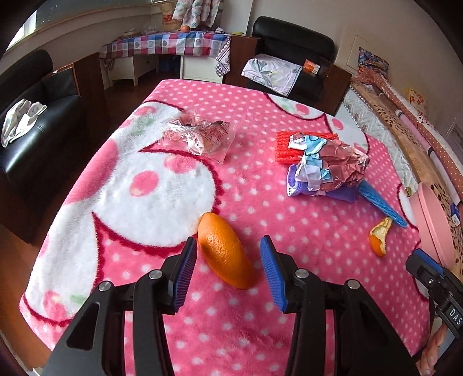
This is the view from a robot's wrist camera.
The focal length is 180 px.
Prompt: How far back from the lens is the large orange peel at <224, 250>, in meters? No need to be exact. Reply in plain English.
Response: The distance from the camera to the large orange peel at <224, 250> is 0.12 m.

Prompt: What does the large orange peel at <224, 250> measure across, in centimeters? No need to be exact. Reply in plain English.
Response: The breadth of the large orange peel at <224, 250> is about 3 cm.

